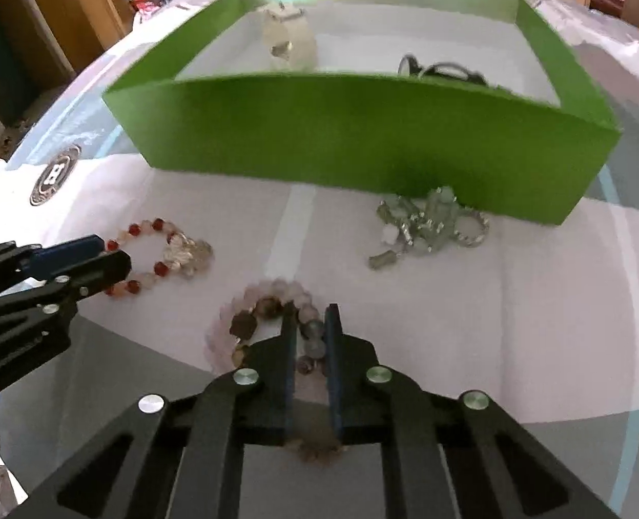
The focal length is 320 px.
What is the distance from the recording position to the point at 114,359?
140 millimetres

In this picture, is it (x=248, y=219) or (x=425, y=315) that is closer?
(x=425, y=315)

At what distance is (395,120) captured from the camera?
115 millimetres

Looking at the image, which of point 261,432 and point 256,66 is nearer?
point 261,432

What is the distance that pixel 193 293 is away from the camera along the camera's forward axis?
15.3cm

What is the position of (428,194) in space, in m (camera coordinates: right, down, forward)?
(0.051, -0.030, 0.140)

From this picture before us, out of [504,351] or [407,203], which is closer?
[504,351]

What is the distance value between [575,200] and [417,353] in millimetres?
109

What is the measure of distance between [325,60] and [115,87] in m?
0.17

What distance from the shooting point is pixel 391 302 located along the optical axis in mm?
137

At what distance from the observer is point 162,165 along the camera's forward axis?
19.3 cm

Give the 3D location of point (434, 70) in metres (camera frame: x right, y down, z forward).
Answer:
(0.071, -0.113, 0.158)

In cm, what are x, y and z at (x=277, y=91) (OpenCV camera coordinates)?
(-1.7, -6.9, 11.7)

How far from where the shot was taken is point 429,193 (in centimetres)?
14.0

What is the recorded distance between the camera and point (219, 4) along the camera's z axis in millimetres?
204

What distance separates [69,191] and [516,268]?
0.34 metres

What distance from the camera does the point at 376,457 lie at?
0.11 metres

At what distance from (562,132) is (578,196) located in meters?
0.04

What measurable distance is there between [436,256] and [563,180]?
7.4 cm

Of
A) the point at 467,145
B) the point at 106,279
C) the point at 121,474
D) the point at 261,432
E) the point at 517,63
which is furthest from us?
the point at 517,63

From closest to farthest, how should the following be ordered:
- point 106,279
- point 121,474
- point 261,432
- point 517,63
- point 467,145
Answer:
point 121,474 → point 261,432 → point 467,145 → point 106,279 → point 517,63

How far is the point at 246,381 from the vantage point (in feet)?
0.26

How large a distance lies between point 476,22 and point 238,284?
0.29 metres
